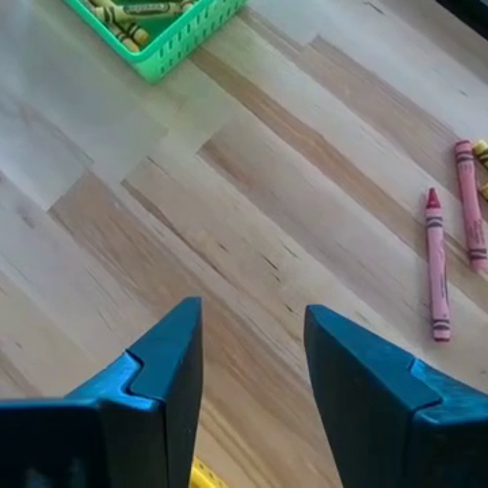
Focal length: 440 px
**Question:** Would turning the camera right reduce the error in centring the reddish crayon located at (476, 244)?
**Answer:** yes

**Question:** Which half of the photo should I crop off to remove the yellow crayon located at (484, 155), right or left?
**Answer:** right

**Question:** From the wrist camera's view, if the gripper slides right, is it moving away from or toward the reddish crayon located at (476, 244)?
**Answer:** toward

